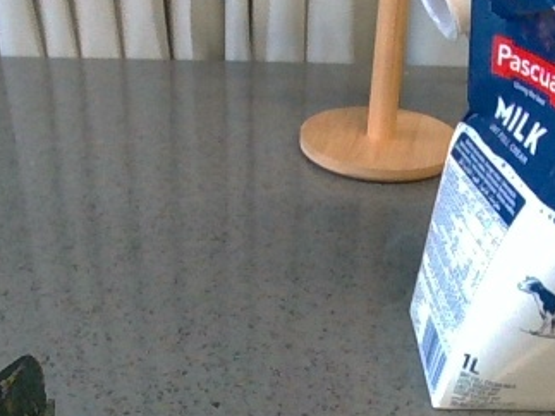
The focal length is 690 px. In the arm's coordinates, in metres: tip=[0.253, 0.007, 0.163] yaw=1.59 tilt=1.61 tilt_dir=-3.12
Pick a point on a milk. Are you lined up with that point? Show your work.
Milk: pixel (543, 179)
Going straight down, the gripper lands: below the image
Offset right in the image ≈ 0.093 m
Offset up in the image ≈ 0.141 m
Image right, in the arm's axes = (cos(yaw), sin(yaw)) = (cos(1.59), sin(1.59)) = (-0.019, 1.000)
Image up, in the arm's axes = (-sin(yaw), cos(yaw)) = (-1.000, -0.019)
Move = offset right × image right + offset up × image up = 0.093 × (-0.019, 1.000) + 0.141 × (-1.000, -0.019) = (-0.143, 0.090) m
Target = tip + move = (0.253, 0.007) + (-0.143, 0.090) = (0.110, 0.097) m
Distance to move = √((-0.143)² + 0.090²) = 0.169 m
Lined up (within 0.02 m)? 0.169 ≥ 0.02, so no
